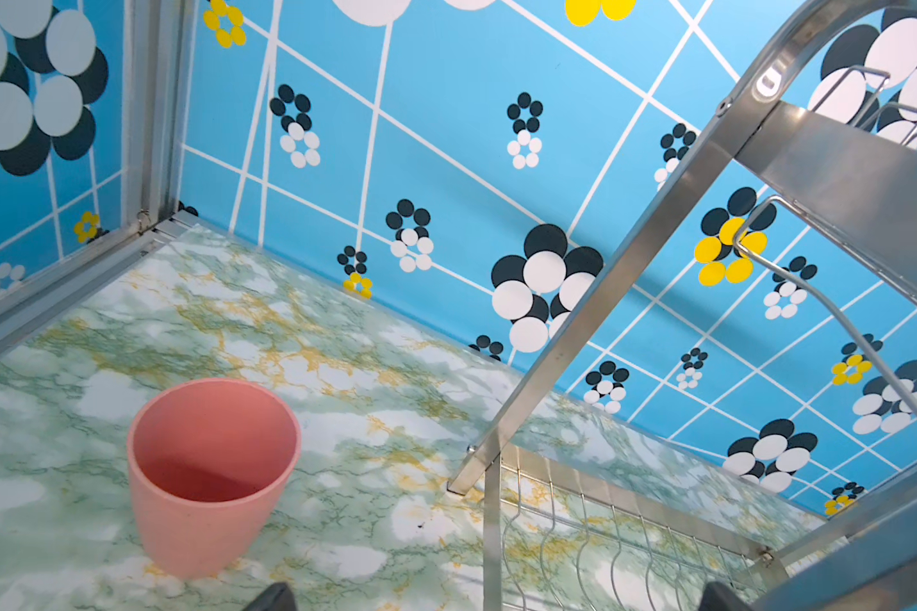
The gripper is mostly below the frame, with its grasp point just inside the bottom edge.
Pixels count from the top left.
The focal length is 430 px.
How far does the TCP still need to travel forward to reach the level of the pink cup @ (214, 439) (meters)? 0.163
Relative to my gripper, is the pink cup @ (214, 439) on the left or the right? left
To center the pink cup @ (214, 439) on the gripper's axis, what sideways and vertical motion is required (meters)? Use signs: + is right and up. (-0.176, -0.077)
